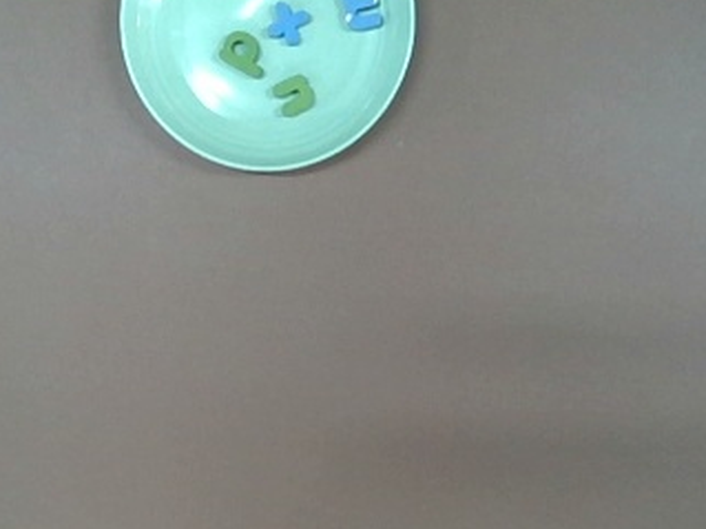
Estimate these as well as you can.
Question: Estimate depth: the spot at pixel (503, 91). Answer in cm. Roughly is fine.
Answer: The spot at pixel (503, 91) sits about 63 centimetres away.

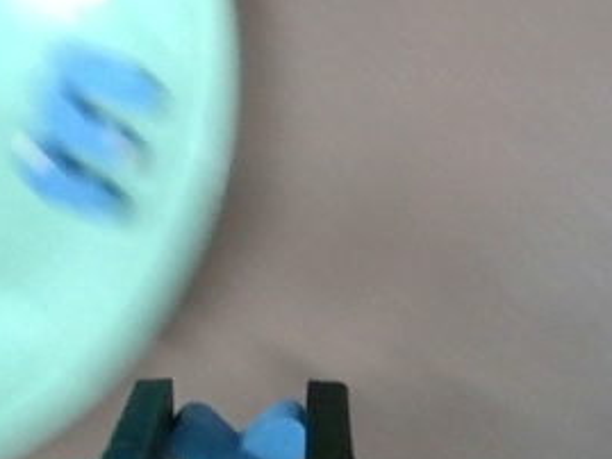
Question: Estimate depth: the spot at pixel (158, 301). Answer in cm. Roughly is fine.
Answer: The spot at pixel (158, 301) sits about 20 centimetres away.

